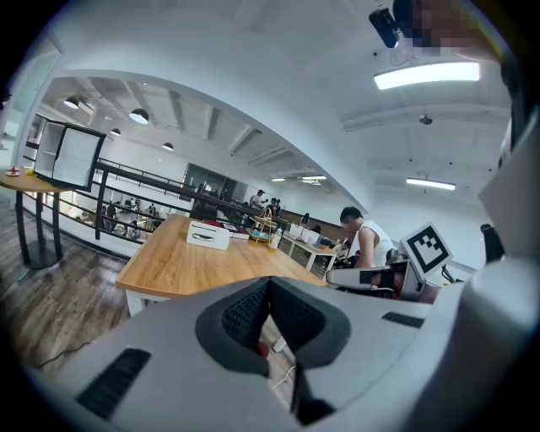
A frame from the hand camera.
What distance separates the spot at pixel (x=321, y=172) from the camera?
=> ~241.6 cm
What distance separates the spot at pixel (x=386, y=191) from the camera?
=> ~356.9 cm
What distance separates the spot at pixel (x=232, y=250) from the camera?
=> ~81.0 cm
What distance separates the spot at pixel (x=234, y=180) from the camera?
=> ~594.4 cm
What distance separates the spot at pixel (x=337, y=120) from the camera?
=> ~222.4 cm
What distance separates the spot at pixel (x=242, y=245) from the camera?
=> ~97.2 cm
